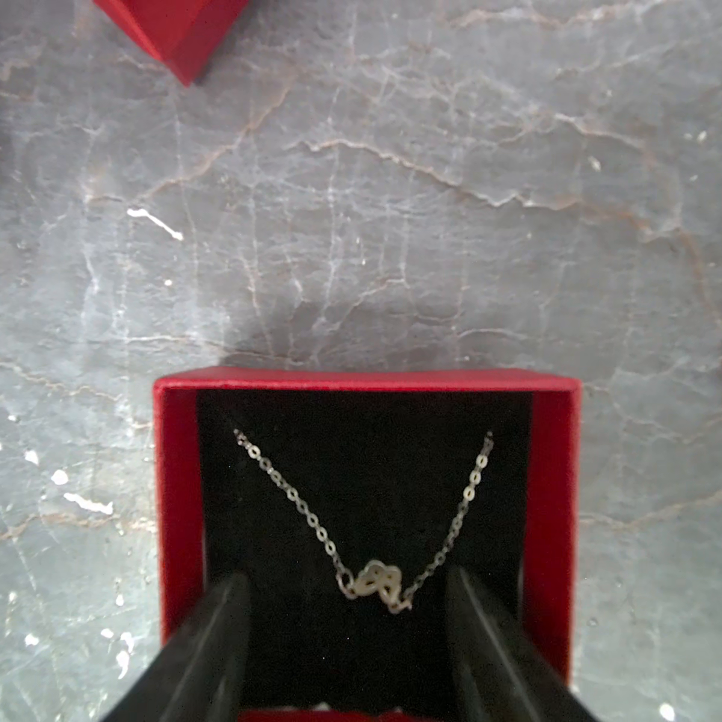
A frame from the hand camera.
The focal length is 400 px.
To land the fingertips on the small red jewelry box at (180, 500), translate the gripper 4.1 cm left, 1.6 cm up and 1.0 cm forward.
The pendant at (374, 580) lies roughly 1.6 cm from the fingertips.
